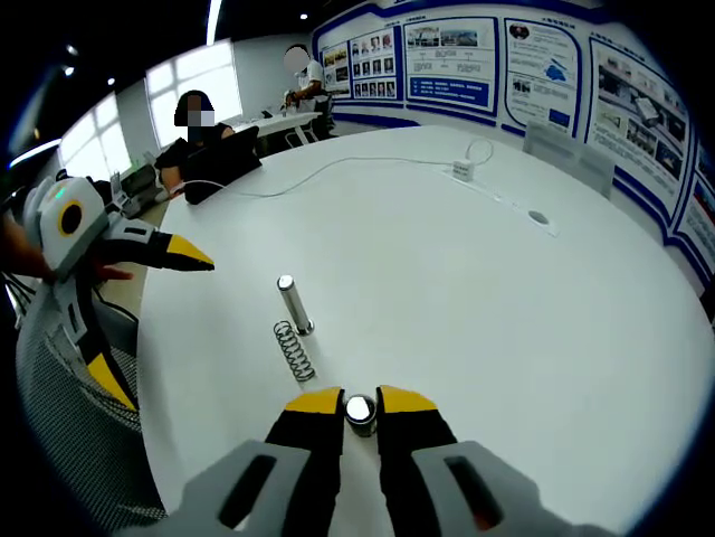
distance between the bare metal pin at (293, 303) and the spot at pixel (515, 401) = 7.2 inches
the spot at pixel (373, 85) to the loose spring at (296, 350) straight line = 136.4 inches
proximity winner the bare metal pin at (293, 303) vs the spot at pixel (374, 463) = the spot at pixel (374, 463)
